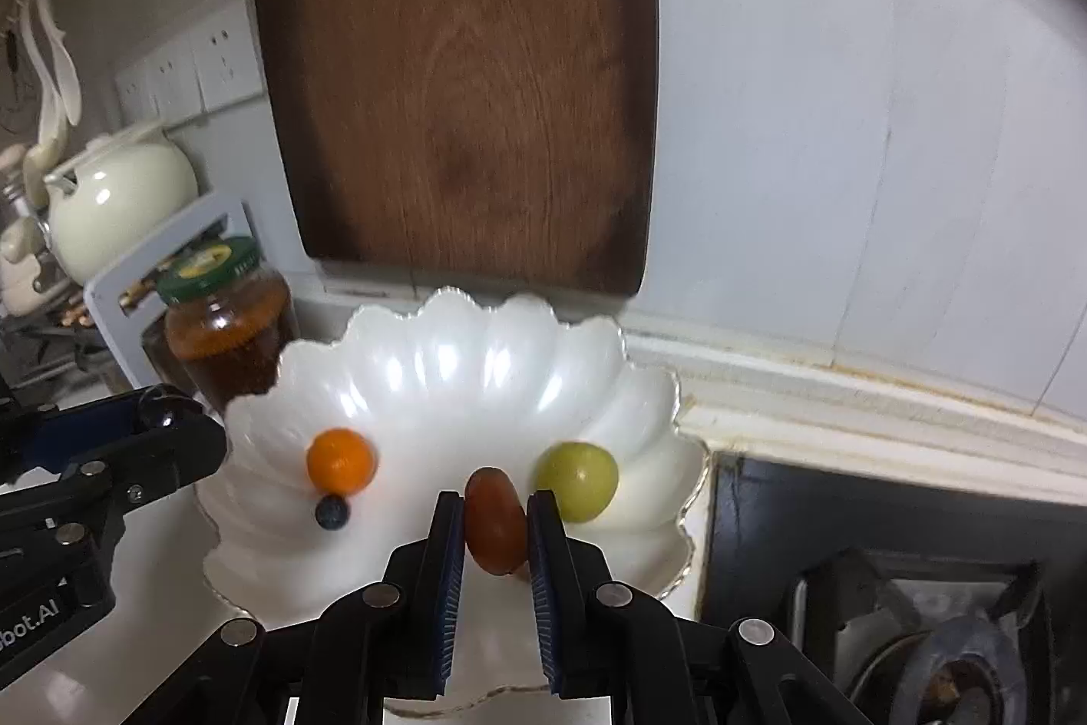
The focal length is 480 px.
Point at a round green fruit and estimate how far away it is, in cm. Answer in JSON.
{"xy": [577, 473], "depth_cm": 24.3}
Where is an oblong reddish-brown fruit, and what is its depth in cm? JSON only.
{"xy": [494, 521], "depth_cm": 11.6}
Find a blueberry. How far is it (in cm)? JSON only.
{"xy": [333, 511], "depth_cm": 26.9}
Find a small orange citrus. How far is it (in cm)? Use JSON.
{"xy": [341, 460], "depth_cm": 27.8}
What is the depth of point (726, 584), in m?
0.228
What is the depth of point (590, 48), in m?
0.196
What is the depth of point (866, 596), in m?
0.158
